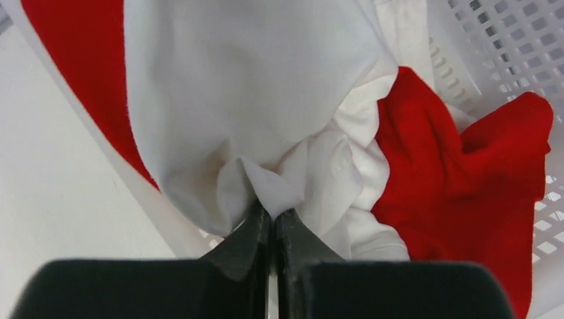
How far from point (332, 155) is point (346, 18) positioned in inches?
2.97

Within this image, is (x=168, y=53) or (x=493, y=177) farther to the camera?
(x=493, y=177)

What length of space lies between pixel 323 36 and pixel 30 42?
15.5 cm

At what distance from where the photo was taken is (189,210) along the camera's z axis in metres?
0.14

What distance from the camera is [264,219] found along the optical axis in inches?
4.32

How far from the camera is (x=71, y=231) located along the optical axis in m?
0.29

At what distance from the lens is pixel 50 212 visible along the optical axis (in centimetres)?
28.5

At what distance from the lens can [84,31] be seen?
0.16 meters

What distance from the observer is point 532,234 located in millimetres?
181

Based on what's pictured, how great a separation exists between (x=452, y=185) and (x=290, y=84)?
137 mm

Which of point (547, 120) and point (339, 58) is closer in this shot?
point (339, 58)

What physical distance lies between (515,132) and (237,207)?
19.4cm

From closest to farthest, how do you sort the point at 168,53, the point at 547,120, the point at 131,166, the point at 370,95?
the point at 168,53, the point at 131,166, the point at 370,95, the point at 547,120

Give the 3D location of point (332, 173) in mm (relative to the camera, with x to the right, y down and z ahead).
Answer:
(25, 7, 163)

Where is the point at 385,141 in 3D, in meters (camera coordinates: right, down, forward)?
(0.070, -0.012, 0.222)

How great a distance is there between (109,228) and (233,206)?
21.2 centimetres

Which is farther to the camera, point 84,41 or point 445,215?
point 445,215

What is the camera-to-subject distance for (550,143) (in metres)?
0.22

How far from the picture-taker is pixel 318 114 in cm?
17.0

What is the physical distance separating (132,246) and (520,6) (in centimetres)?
33.9

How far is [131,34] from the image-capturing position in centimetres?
14.2

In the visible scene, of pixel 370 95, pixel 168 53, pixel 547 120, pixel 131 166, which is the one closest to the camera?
pixel 168 53

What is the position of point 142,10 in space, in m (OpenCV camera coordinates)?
(-0.063, -0.067, 0.144)
